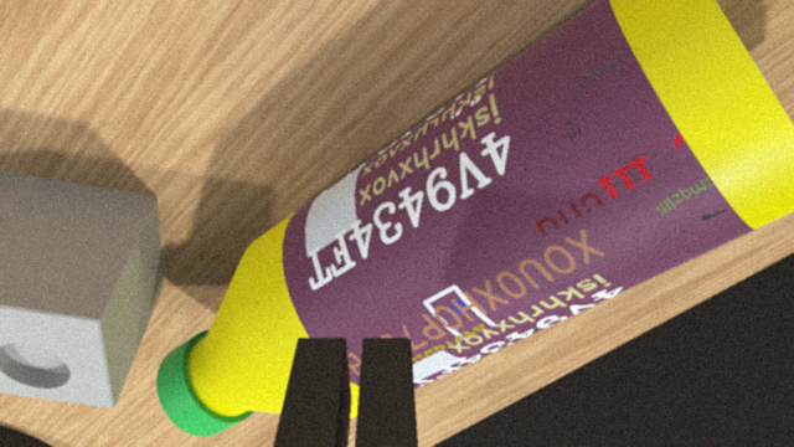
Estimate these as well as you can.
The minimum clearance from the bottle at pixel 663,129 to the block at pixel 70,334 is 8 millimetres.
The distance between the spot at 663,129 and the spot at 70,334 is 146 millimetres.
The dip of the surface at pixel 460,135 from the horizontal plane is 77°.
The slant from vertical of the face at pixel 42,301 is 0°.
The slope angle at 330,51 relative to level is 0°.
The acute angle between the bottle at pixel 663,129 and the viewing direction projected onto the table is 45°.
